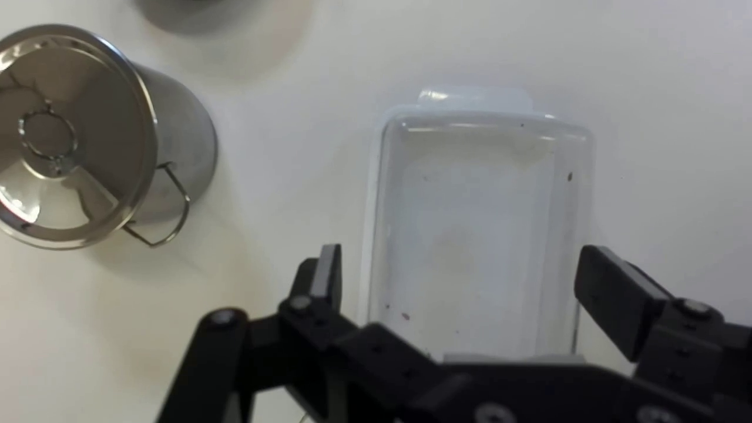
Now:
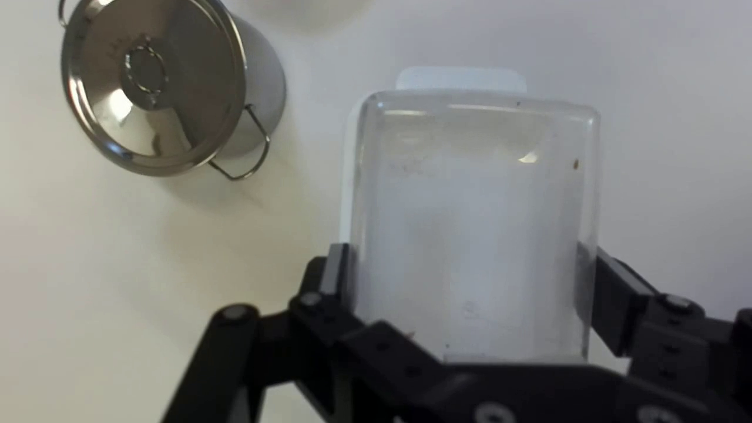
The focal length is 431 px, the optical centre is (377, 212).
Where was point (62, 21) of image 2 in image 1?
out of view
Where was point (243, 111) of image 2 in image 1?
[157, 171]
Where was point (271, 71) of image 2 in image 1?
[195, 127]
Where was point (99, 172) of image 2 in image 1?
[19, 246]
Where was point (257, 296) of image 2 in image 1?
hidden
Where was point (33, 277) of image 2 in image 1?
out of view
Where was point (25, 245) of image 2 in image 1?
out of view
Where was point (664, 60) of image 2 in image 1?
[600, 88]
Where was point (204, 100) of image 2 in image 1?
[114, 162]
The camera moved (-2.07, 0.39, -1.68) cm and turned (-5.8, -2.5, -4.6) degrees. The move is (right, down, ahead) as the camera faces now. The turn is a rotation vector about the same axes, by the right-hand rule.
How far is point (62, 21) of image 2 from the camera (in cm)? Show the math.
Same point in image 1: out of view, so can't triangulate
Depth by eye: about 27.4 cm
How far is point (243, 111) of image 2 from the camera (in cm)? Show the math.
Same point in image 1: (157, 171)
Lens distortion: small
With the camera's turn undone = (157, 171) rotated by (5.8, 2.5, 4.6) degrees = (182, 111)
Shift in x = 182 - 243 = -61 px
Pixels from centre = 182 - 377 = -195 px
Depth = (focal length * move right - pixels from centre * move ahead) / shift = (431 * (-2.07) - (-195) * (-1.68)) / (-61) = (-892.17 - 327.6) / (-61) = -1219.77 / (-61) = 20.0 cm
